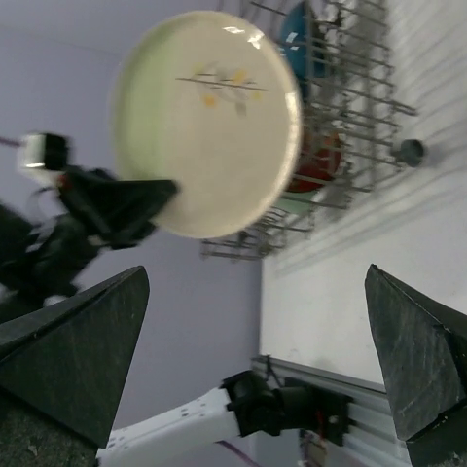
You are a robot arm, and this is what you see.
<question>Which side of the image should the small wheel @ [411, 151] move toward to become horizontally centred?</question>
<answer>left</answer>
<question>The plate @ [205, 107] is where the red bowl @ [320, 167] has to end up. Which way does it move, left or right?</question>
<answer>left</answer>
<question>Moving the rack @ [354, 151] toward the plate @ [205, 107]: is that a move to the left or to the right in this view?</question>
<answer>left</answer>
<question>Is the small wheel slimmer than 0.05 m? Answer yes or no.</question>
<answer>Yes</answer>
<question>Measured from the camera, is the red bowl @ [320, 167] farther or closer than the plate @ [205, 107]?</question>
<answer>farther</answer>
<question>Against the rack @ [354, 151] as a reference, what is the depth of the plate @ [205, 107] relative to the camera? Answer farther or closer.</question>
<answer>closer</answer>
